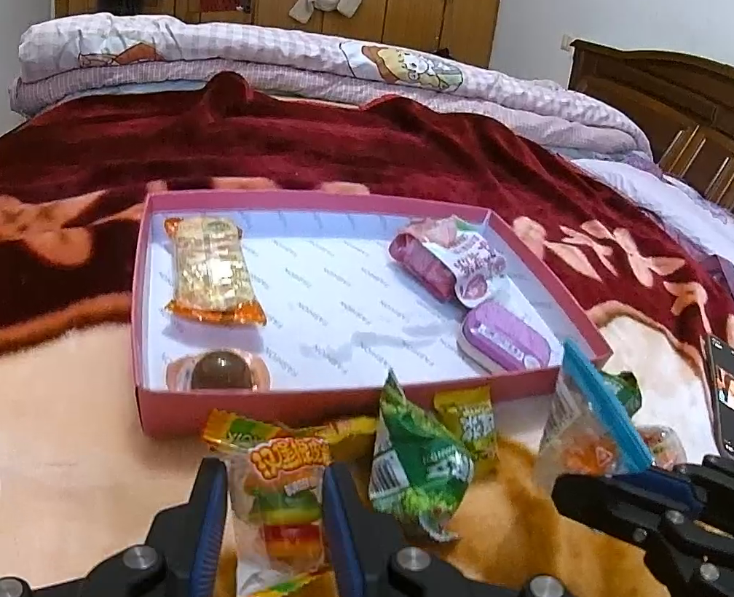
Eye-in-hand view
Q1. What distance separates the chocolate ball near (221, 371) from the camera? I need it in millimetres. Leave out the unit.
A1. 191

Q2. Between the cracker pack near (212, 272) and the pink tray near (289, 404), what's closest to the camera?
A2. pink tray

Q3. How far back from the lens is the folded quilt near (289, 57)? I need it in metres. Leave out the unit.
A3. 0.938

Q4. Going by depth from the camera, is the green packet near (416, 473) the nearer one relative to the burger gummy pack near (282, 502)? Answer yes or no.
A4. no

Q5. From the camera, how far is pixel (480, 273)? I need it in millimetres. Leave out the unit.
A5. 300

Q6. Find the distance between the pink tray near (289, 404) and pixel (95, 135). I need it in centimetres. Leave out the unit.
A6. 55.6

